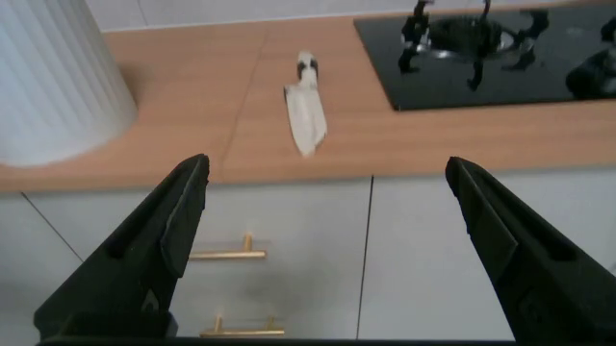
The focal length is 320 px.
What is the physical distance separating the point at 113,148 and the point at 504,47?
60.4 centimetres

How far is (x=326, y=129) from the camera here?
0.362m

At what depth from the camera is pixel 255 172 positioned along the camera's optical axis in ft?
1.092

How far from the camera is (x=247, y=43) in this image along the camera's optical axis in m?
0.608

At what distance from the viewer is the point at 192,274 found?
1.617 feet

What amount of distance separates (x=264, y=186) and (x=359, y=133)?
12.4 centimetres

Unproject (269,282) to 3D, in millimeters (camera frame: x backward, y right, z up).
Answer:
(-509, -57, -178)

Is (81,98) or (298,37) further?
(298,37)

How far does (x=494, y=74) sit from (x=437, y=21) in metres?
0.213

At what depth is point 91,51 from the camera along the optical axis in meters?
0.336

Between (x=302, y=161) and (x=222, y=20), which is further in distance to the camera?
(x=222, y=20)

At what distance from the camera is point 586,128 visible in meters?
0.351

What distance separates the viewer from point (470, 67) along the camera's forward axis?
46.7 cm

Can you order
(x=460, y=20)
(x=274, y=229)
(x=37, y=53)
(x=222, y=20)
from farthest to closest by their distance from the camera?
(x=222, y=20)
(x=460, y=20)
(x=274, y=229)
(x=37, y=53)

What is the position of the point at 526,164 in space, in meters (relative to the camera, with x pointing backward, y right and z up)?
(-0.323, 0.229, 0.008)

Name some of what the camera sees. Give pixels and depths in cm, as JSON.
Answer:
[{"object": "knife", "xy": [305, 104], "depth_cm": 38.2}, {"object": "drawer handle", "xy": [226, 255], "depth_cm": 42.4}, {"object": "holder", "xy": [53, 82], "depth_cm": 31.2}]

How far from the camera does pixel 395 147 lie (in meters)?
0.339

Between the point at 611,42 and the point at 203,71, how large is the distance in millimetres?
672
